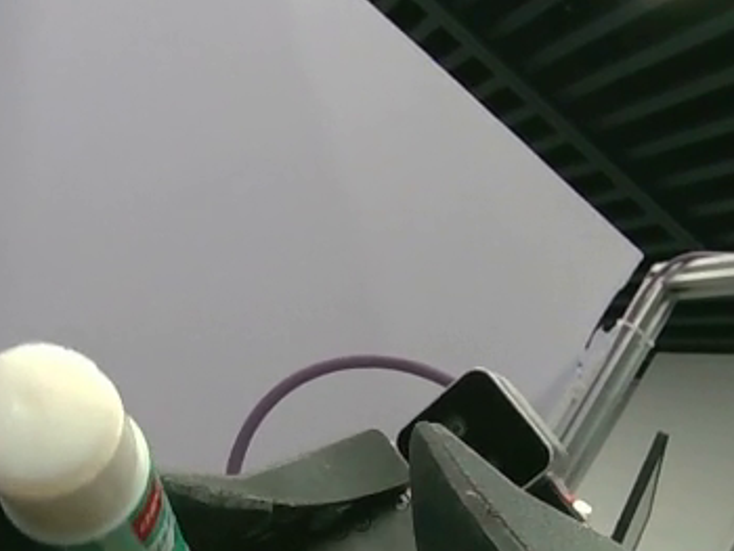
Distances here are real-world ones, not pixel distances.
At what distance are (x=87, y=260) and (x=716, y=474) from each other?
310.4 cm

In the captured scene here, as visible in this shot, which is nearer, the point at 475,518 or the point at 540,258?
the point at 475,518

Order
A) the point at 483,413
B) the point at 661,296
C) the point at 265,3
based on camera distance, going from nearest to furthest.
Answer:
the point at 483,413 → the point at 265,3 → the point at 661,296

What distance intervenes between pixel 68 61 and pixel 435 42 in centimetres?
232.4

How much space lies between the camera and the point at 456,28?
2.794 m

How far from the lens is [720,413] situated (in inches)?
136.14

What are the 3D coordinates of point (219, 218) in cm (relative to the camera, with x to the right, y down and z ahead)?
(-14.5, -5.5, 79.8)

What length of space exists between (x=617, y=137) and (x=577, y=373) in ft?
7.161

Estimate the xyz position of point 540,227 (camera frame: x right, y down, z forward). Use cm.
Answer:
(18.7, -5.1, 92.9)

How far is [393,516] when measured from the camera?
9.67 inches

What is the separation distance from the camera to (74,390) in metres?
0.093

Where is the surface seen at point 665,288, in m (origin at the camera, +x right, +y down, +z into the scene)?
(0.332, 0.016, 0.959)

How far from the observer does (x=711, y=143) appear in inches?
109.69

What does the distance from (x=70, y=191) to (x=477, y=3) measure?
2207 millimetres

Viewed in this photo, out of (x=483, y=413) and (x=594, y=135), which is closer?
(x=483, y=413)

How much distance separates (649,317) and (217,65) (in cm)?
54.7

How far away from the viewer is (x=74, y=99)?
2.470 feet

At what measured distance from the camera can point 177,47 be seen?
2.596 feet

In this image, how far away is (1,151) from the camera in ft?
2.384

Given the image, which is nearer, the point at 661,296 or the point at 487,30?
the point at 661,296

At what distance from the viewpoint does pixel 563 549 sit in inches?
3.47

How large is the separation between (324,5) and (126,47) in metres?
0.205

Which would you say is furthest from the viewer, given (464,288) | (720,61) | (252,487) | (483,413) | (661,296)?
(720,61)
